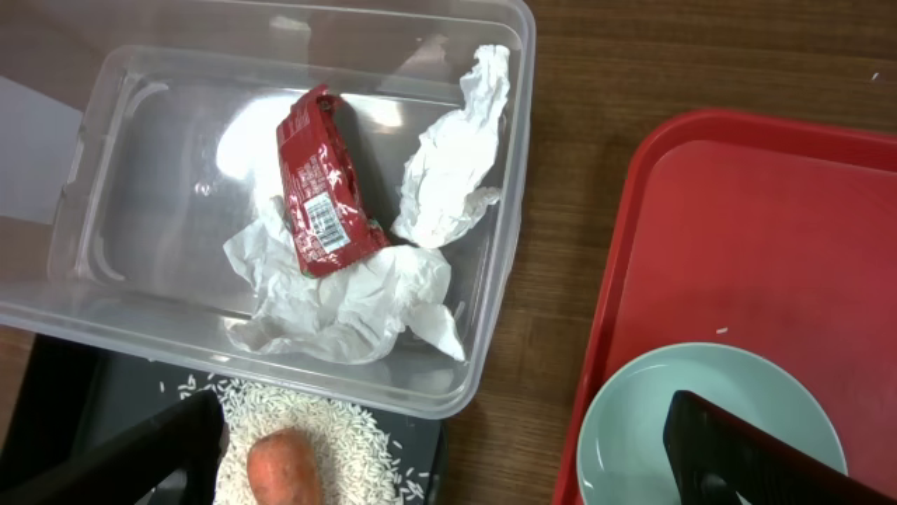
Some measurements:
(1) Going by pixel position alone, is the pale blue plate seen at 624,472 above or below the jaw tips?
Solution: Below.
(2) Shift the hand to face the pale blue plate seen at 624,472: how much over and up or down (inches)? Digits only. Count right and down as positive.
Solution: [4.0, 6.1]
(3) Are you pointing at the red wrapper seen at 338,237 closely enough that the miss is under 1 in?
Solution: No.
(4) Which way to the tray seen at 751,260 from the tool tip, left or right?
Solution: right
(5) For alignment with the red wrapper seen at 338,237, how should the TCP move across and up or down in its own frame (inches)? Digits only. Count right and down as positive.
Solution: [-2.5, 1.4]
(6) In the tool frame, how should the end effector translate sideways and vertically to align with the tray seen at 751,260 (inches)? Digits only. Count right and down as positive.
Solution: [7.0, 1.8]
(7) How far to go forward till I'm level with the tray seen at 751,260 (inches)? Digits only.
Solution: 6.5
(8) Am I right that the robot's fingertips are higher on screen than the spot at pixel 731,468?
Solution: Yes.
